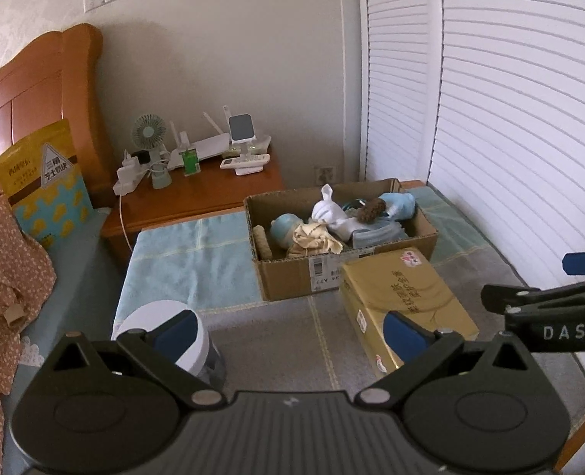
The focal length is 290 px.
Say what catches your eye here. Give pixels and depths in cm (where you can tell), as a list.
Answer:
- beige scrunchie (313,237): 33.8 cm
- brown puff (371,210): 34.3 cm
- cardboard box (425,241): 31.3 cm
- white cloth (327,212): 37.3 cm
- wooden nightstand (202,199): 65.6 cm
- yellow bag (40,179)

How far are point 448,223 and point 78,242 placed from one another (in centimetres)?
83.2

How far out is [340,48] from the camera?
79.7cm

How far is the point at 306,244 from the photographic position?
34.1cm

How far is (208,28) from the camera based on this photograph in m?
0.69

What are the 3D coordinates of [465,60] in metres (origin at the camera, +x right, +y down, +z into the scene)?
(0.292, -0.301, 0.349)

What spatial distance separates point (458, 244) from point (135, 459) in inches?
17.56

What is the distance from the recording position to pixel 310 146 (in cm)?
100.7

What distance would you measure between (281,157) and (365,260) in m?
0.79

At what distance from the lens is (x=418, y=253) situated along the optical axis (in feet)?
0.98

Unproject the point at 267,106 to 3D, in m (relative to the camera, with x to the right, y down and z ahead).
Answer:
(-0.084, -0.439, 0.887)

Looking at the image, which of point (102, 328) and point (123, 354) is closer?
point (123, 354)

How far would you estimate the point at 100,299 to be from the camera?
0.57 metres

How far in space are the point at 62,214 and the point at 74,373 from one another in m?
0.80

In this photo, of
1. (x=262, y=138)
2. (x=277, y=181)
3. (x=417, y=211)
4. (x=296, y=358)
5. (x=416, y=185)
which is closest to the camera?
(x=296, y=358)

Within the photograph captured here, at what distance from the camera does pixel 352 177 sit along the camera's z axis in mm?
1093

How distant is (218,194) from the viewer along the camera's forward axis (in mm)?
664

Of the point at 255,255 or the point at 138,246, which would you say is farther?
the point at 138,246
